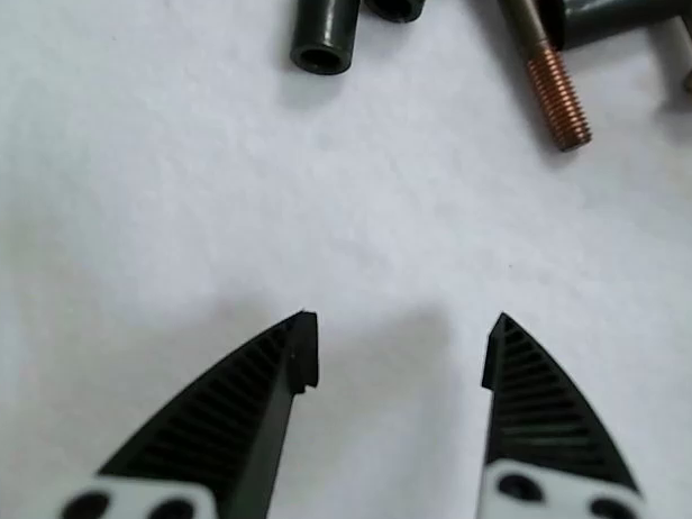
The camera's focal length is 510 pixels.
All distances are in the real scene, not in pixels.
The spot at pixel (161, 201) lies at a distance from the spot at pixel (385, 308) of about 7.4 cm.
The distance from the camera to the spot at pixel (338, 265) is 14.8 cm.
Looking through the camera, the spot at pixel (33, 364) is about 15.0 cm away.
Measured from the camera, the spot at pixel (385, 308) is 14.7 cm away.
Along the camera's viewing axis, the spot at pixel (245, 144) is 15.5 cm out.
The depth of the spot at pixel (342, 183) is 15.3 cm.
Measured from the camera, the spot at pixel (161, 201) is 15.2 cm away.
Along the camera's viewing axis, the spot at pixel (351, 11) is 14.4 cm out.
